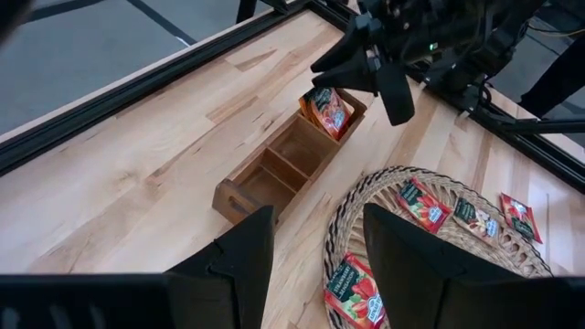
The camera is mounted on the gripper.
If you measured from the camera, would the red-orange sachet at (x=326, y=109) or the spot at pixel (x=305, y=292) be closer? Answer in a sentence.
Between the red-orange sachet at (x=326, y=109) and the spot at pixel (x=305, y=292), the one that comes first in depth is the spot at pixel (x=305, y=292).

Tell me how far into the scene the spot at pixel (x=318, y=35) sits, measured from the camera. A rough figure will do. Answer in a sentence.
The estimated depth of the spot at pixel (x=318, y=35) from the camera is 631 mm.

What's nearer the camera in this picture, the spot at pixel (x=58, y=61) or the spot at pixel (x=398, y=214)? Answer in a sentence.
Between the spot at pixel (x=58, y=61) and the spot at pixel (x=398, y=214), the one that comes first in depth is the spot at pixel (x=398, y=214).

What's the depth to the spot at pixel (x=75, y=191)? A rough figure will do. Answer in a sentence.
The spot at pixel (x=75, y=191) lies at roughly 306 mm from the camera.

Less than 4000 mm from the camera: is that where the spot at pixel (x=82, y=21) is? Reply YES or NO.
YES

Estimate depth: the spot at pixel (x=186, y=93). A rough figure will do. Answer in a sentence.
The z-distance from the camera to the spot at pixel (x=186, y=93) is 426 mm.

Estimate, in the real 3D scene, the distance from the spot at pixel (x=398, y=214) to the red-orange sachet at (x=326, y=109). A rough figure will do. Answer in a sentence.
Taking depth into account, the spot at pixel (x=398, y=214) and the red-orange sachet at (x=326, y=109) are 179 mm apart.

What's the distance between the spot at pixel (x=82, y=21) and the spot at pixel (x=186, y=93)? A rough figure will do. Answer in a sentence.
The distance separating the spot at pixel (x=82, y=21) and the spot at pixel (x=186, y=93) is roughly 1711 mm.

